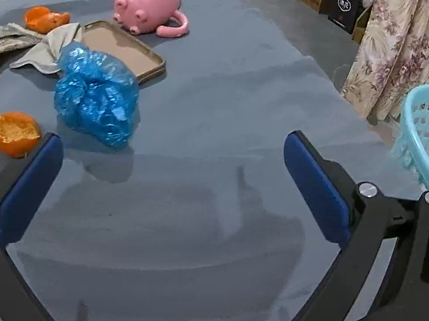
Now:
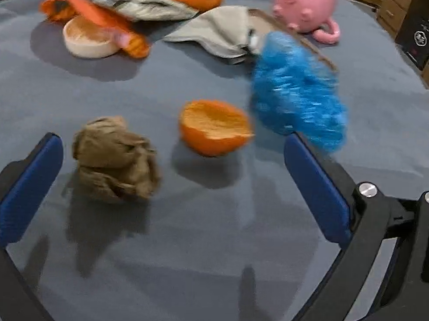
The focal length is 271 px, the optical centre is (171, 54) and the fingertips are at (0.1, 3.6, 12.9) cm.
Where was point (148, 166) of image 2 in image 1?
out of view
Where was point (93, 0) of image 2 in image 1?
out of view
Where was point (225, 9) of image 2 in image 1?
[58, 30]
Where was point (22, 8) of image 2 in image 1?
out of view
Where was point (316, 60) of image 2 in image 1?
[110, 60]
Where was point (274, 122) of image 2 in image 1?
[71, 123]
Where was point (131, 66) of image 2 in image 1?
out of view
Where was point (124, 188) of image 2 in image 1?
out of view
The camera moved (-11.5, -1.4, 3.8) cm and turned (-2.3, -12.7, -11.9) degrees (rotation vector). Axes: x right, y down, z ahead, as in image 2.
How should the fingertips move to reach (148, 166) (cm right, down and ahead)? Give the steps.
Same point in image 1: out of view, so can't triangulate
Depth ≈ 13.1 cm
Right of the camera ≈ -1.2 cm
Down from the camera ≈ 5.8 cm
From the fingertips = (right, down, depth) − fingertips = (-1.2, 5.8, 13.1) − (0.1, 3.6, 12.9) = (-1.3, 2.2, 0.2) cm
Would the fingertips close on that exact spot? no
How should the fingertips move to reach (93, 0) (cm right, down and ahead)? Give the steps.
Same point in image 1: out of view, so can't triangulate
Depth ≈ 25.4 cm
Right of the camera ≈ -7.7 cm
Down from the camera ≈ -5.3 cm
From the fingertips = (right, down, depth) − fingertips = (-7.7, -5.3, 25.4) − (0.1, 3.6, 12.9) = (-7.8, -8.9, 12.5) cm
Would the fingertips close on that exact spot? no
